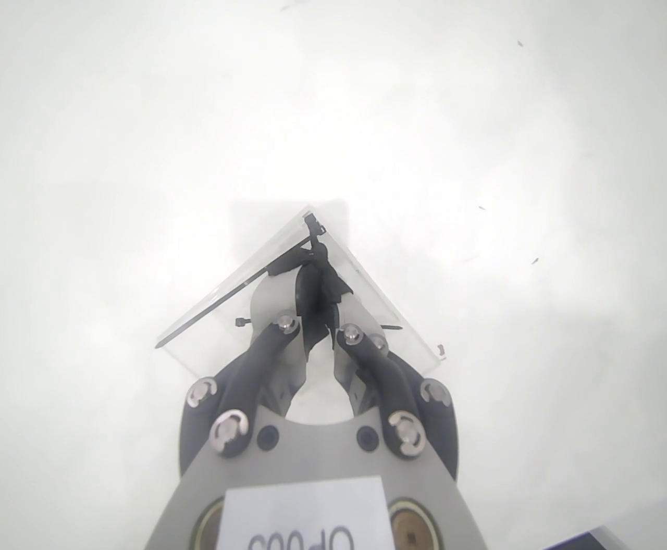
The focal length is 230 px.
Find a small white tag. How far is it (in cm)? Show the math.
Location: (339, 514)
Edge pixels: (220, 525), (388, 512)
Span in pixels = √((388 - 220)² + (525 - 512)²) = 169 px
Real span ≈ 3.3 cm
Depth = focal length · real span / span in pixels = 230 · 3.3 / 169 = 4.5 cm
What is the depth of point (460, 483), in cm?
17.5
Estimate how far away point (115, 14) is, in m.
0.116
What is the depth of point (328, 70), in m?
0.120
